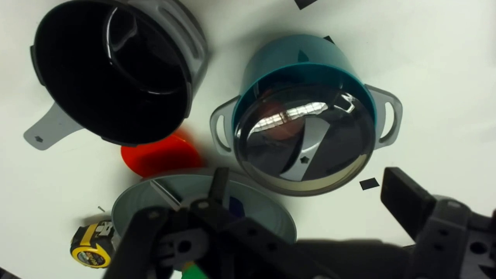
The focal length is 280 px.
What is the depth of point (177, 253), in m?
0.113
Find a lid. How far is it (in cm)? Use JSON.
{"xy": [341, 143], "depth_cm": 22.2}
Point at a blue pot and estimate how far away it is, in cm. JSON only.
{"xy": [295, 50], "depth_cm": 21.9}
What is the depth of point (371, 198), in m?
0.391
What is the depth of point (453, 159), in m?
0.342
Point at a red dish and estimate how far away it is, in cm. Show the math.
Position in the image: (162, 156)
Endpoints: (124, 161), (195, 148)
Size in pixels = √((195 - 124)² + (161 - 148)²) = 72 px
True size ≈ 9.2 cm
Depth = focal length × true size / size in pixels = 280 × 9.2 / 72 = 35.8 cm
